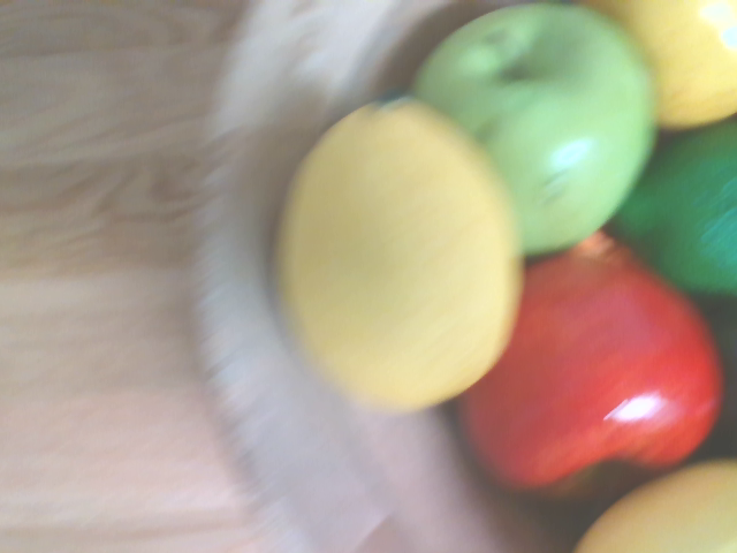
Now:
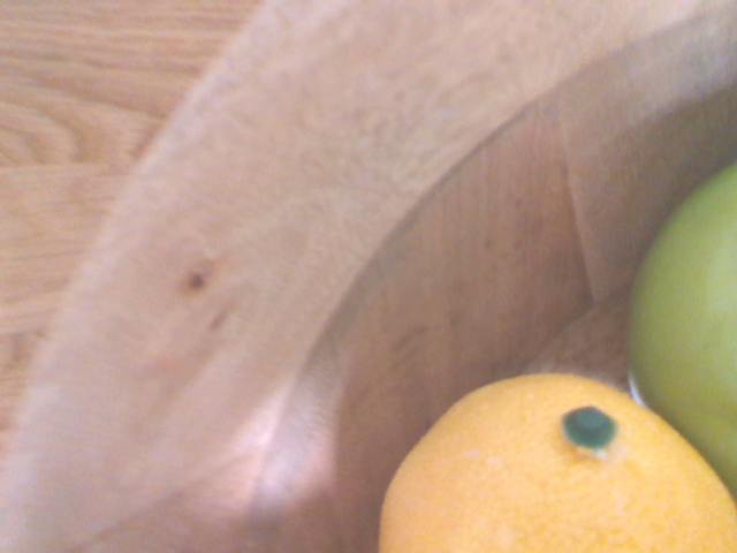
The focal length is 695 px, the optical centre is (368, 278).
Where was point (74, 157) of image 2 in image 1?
[162, 42]
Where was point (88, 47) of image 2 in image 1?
out of view
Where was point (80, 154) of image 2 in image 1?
[166, 40]
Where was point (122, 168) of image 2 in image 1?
[195, 48]
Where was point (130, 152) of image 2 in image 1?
[200, 37]
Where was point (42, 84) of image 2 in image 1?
out of view
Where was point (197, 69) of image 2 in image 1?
out of view
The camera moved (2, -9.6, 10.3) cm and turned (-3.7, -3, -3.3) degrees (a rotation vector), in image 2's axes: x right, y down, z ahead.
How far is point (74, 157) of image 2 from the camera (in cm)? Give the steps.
Match in image 1: (162, 42)
Lens distortion: small
Corrected for the turn = (162, 42) rotated by (3.7, 3, 3.3) degrees = (212, -16)
Disparity in y = -16 - 157 = -173 px
Pixels from centre = -16 - 278 = -294 px
Depth = (focal length · move down - pixels from centre · move ahead) / disparity = (695 · (-9.6) - (-294) · 10.3) / (-173) = (-6672 - (-3028.2)) / (-173) = -3643.8 / (-173) = 21.1 cm
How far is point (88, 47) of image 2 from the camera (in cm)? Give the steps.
Match in image 1: out of view, so can't triangulate
Depth ≈ 21.6 cm
